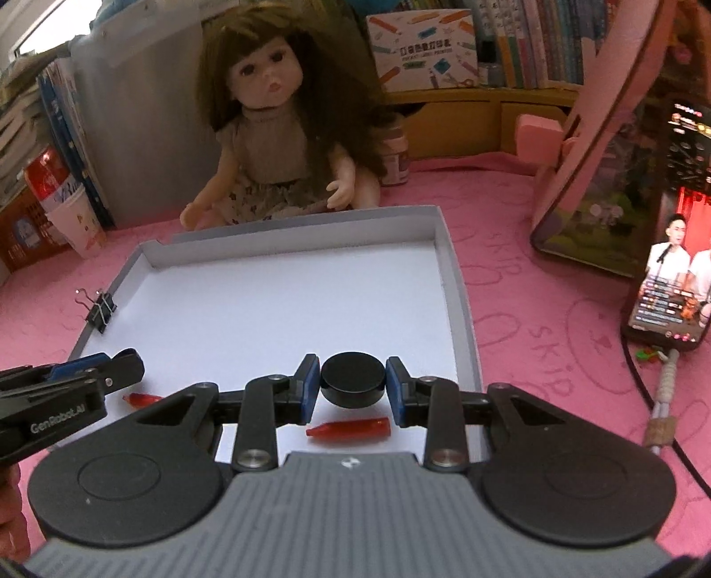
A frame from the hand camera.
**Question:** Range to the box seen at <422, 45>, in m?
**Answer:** Approximately 0.287 metres.

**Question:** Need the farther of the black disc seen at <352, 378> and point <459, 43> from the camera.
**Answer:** Point <459, 43> is deeper.

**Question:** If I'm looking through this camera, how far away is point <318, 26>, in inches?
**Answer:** Around 9.1 inches.

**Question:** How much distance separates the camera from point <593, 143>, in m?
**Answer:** Point <593, 143> sits about 0.162 metres away.

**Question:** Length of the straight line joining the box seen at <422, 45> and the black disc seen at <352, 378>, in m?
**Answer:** Just about 0.345 metres.

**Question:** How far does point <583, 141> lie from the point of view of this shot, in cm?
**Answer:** About 17.8 centimetres from the camera.

